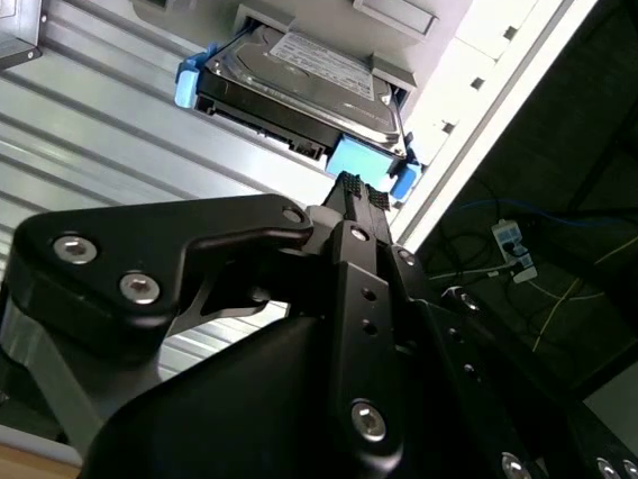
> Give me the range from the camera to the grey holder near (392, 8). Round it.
Approximately 12 inches.
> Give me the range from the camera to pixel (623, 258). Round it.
Approximately 53 inches.
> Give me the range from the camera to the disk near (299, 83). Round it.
Approximately 9 inches.
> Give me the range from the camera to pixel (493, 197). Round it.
Approximately 50 inches.
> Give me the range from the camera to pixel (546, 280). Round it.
Approximately 56 inches.
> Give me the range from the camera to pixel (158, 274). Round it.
Approximately 3 inches.
